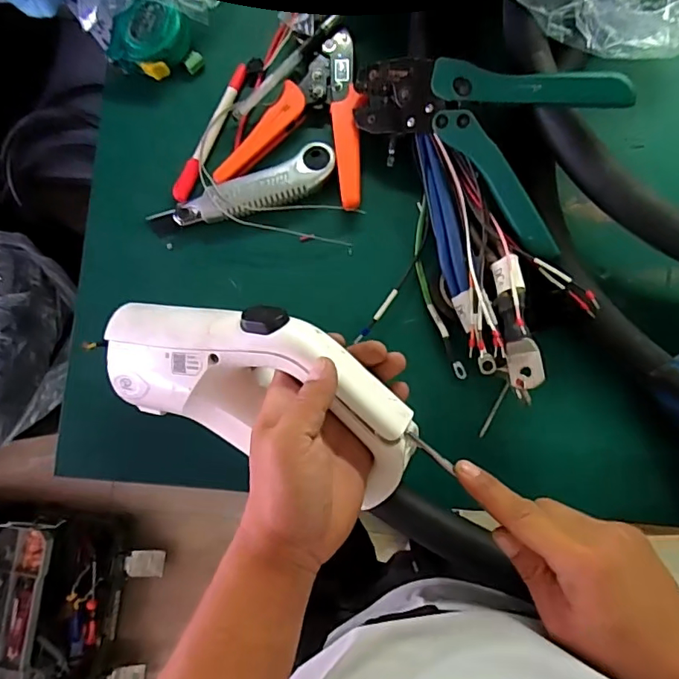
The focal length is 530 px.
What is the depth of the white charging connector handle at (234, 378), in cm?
35.5
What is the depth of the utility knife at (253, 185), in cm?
46.4
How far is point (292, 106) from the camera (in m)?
0.457
